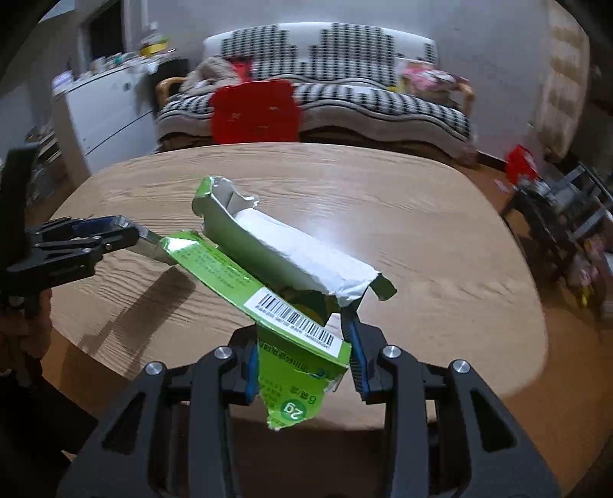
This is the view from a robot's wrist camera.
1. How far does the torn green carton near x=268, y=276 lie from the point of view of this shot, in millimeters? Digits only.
108
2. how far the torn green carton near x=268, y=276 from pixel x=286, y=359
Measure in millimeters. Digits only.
39
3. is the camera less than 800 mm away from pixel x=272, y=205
yes
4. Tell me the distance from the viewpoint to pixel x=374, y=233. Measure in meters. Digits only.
0.309
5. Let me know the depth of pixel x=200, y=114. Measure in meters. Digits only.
0.943
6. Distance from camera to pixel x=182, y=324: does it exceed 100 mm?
yes
